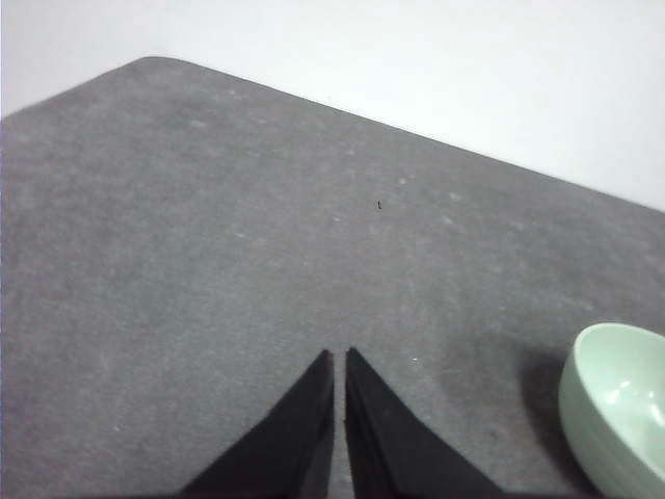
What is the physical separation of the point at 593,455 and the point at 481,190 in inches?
15.99

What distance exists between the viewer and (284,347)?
28.2cm

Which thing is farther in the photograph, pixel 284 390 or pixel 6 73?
pixel 6 73

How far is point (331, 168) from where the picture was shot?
0.52 metres

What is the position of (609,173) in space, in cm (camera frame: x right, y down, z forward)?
(40.6, -11.6, 71.5)

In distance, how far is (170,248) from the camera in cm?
32.5

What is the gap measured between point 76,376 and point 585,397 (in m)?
0.25

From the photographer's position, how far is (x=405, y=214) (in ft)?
1.57

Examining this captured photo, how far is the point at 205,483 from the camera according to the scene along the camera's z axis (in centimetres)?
6.9

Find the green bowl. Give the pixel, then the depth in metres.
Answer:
[618,411], 0.305 metres

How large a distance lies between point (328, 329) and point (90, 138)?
0.920 ft

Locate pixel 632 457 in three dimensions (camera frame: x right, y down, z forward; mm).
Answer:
(134, 96, 218)

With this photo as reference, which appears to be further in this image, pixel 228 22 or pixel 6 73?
pixel 6 73

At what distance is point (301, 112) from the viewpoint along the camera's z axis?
0.65m

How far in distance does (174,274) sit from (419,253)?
0.702 ft

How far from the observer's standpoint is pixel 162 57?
66.3 centimetres

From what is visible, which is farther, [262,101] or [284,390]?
[262,101]

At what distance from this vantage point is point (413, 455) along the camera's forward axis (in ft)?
0.25
